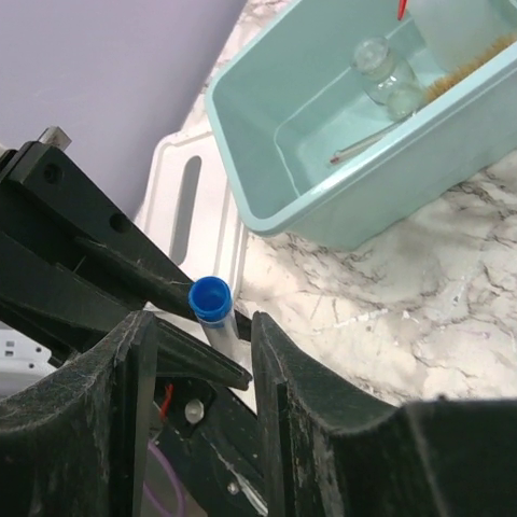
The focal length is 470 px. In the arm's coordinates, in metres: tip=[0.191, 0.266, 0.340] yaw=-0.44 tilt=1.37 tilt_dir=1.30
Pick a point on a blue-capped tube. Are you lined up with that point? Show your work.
Blue-capped tube: pixel (208, 295)
Spot straight below the gripper: (481, 413)
Error right in the picture ≈ 0.011 m, after correcting for the viewing angle (in raw pixels, the point is left of the landing spot)
Error up in the picture ≈ 0.003 m
Picture right, in the arm's axes = (cos(yaw), sin(yaw)) = (cos(-0.44), sin(-0.44)) = (0.905, -0.426)
Picture up, in the arm's axes = (-sin(yaw), cos(yaw)) = (0.426, 0.905)
Move = error right × picture right + error up × picture up = 0.011 × (0.905, -0.426) + 0.003 × (0.426, 0.905) = (0.011, -0.002) m
Goal = tip + move = (0.191, 0.266) + (0.011, -0.002) = (0.202, 0.264) m
Length of the move = √(0.011² + (-0.002)²) = 0.011 m
Lined up (within 0.02 m)? 0.011 < 0.02, so yes
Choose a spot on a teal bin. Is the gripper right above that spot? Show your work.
Teal bin: pixel (291, 108)
Spot straight below the gripper: (481, 413)
Error right in the picture ≈ -0.110 m
Error up in the picture ≈ 0.341 m
Picture right, in the arm's axes = (cos(yaw), sin(yaw)) = (cos(-0.44), sin(-0.44)) = (0.905, -0.426)
Picture up, in the arm's axes = (-sin(yaw), cos(yaw)) = (0.426, 0.905)
Move = error right × picture right + error up × picture up = -0.110 × (0.905, -0.426) + 0.341 × (0.426, 0.905) = (0.046, 0.355) m
Goal = tip + move = (0.191, 0.266) + (0.046, 0.355) = (0.237, 0.621) m
Length of the move = √(0.046² + 0.355²) = 0.358 m
Lined up (within 0.02 m)? 0.358 ≥ 0.02, so no
